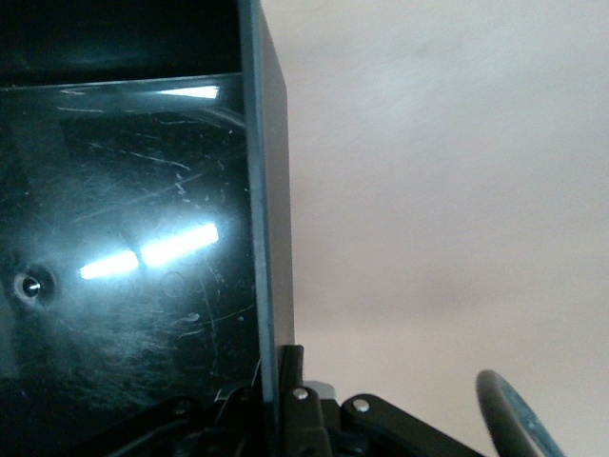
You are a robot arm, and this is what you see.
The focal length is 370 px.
the spot at pixel 226,189 vs the spot at pixel 558,379 farther: spot at pixel 558,379
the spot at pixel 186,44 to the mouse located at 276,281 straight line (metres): can't see any mouse
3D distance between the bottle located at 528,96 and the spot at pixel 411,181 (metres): no bottle visible
pixel of the box: 123,228
nearer of the spot at pixel 85,14 and the spot at pixel 325,401: spot at pixel 325,401
